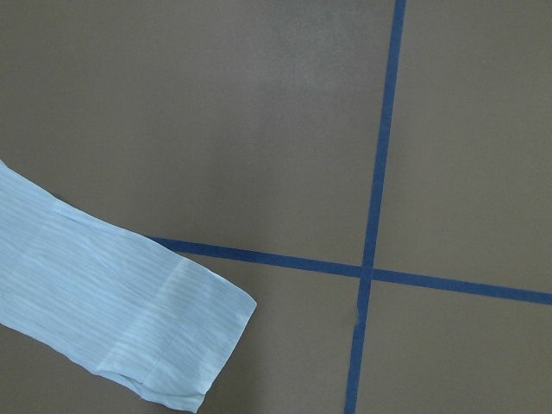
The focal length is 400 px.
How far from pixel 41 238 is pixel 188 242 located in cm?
12.9

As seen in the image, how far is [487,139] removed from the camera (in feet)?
1.164

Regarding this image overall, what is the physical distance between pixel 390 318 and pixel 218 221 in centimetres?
17.1

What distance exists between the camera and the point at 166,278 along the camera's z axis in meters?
0.346

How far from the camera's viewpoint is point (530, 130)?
355mm

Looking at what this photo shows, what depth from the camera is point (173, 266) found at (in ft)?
1.139

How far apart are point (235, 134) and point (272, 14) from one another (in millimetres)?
118

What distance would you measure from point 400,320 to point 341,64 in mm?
233

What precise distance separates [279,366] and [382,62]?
0.932 ft

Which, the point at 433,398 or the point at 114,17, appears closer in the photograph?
the point at 433,398

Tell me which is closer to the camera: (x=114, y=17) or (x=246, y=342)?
(x=246, y=342)

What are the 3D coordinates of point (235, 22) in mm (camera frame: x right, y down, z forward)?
(-39, -169, 367)

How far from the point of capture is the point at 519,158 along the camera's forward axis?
0.353 metres

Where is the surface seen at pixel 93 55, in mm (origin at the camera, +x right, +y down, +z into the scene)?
(-169, -138, 367)

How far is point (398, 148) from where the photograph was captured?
1.165ft

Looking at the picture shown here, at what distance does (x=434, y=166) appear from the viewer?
35.3 centimetres

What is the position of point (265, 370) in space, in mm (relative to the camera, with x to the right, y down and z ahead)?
(-10, 141, 341)

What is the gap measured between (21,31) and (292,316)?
1.187 ft

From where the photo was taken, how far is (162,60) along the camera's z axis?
36.5 cm

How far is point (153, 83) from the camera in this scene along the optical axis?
36.4 centimetres
